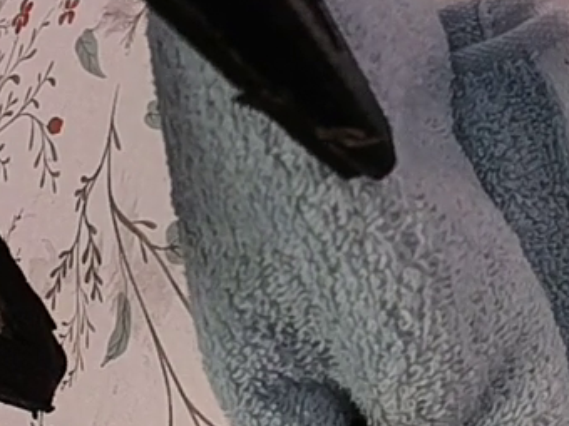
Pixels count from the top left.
**Question:** How far is the point at (183, 156) from me, looking through this camera, in cm?
**Answer:** 9.0 centimetres

**Question:** The point at (554, 288) nearer to the lens than the point at (169, 331)?
**Answer:** Yes

**Question:** Is the point at (541, 29) or is the blue towel seen at (397, 319) the farther one from the camera?
**Answer:** The point at (541, 29)

